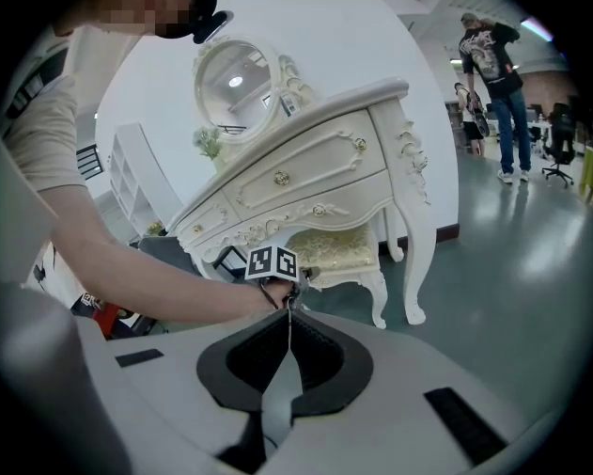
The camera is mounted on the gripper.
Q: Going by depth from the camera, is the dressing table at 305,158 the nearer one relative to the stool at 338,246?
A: Yes.
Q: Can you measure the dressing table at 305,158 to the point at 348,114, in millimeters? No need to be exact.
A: 112 millimeters.
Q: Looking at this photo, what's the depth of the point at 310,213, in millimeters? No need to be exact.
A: 321 millimeters.
